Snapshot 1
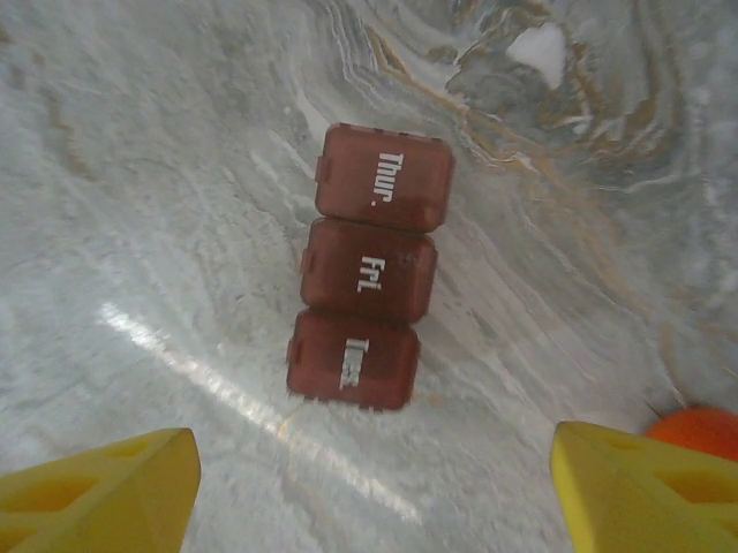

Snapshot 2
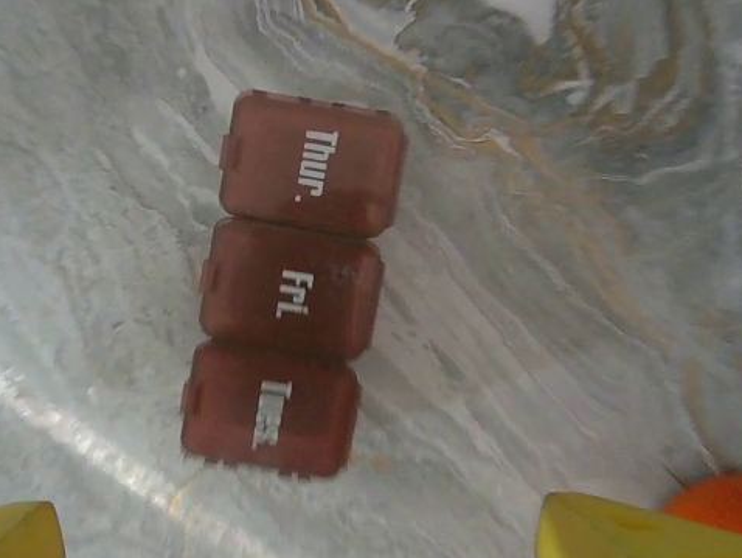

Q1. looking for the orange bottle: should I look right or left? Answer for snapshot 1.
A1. Right

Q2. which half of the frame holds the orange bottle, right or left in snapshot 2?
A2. Right

